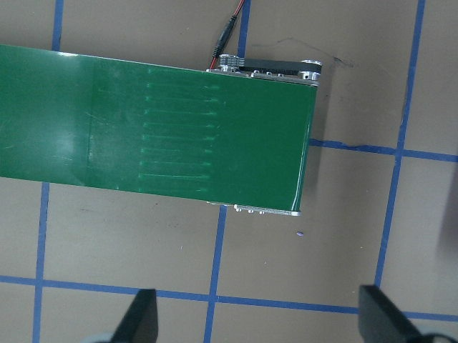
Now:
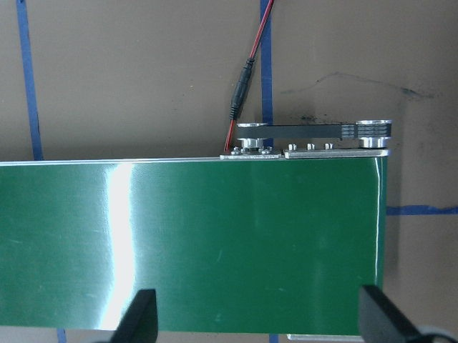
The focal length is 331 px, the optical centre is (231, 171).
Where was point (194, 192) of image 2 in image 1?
[184, 91]
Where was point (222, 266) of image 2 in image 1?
[195, 149]
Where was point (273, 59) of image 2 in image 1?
[249, 20]
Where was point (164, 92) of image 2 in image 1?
[166, 29]
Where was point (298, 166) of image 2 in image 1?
[259, 83]
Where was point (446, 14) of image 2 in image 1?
[367, 13]
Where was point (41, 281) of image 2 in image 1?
[51, 145]
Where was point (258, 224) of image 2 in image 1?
[226, 121]
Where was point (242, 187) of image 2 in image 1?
[218, 93]
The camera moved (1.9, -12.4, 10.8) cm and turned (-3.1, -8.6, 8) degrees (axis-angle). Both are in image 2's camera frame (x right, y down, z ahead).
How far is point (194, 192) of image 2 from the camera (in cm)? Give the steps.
Same point in image 1: (184, 91)
Lens distortion: small
With the camera's turn undone = (184, 91) rotated by (3.1, 8.6, -8) degrees = (222, 77)
Parallax in y = 77 - 192 = -115 px
Pixels from centre = 77 - 171 = -94 px
Depth = (focal length * move down - pixels from centre * move ahead) / parallax = (331 * (-12.4) - (-94) * 10.8) / (-115) = (-4104.4 - (-1015.2)) / (-115) = -3089.2 / (-115) = 26.9 cm
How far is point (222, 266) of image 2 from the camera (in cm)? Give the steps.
Same point in image 1: (195, 149)
Lens distortion: small
With the camera's turn undone = (195, 149) rotated by (3.1, 8.6, -8) degrees = (241, 133)
Parallax in y = 133 - 266 = -133 px
Pixels from centre = 133 - 171 = -38 px
Depth = (focal length * move down - pixels from centre * move ahead) / parallax = (331 * (-12.4) - (-38) * 10.8) / (-133) = (-4104.4 - (-410.4)) / (-133) = -3694 / (-133) = 27.8 cm
